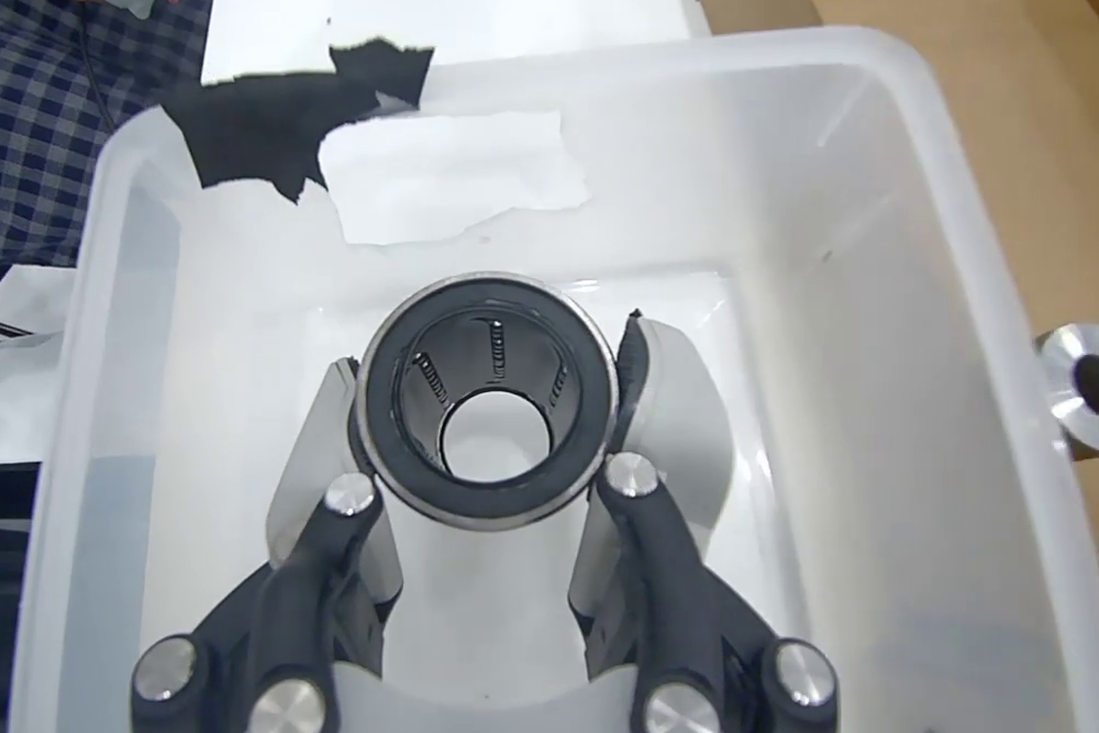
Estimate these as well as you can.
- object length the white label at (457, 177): 7 cm.
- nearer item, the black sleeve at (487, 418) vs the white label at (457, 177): The white label.
